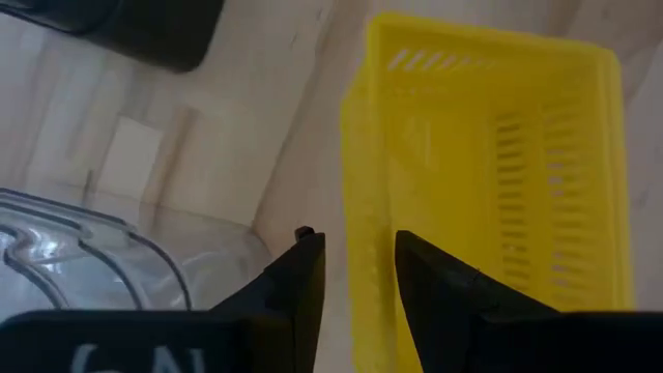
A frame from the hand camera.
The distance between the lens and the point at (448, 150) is 20.0 centimeters.
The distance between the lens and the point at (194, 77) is 25.5 centimeters.
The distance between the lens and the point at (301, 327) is 6.7 centimeters.
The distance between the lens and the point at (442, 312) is 7.2 centimeters.
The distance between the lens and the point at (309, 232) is 24.0 centimeters.
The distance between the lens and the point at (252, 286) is 6.8 centimeters.
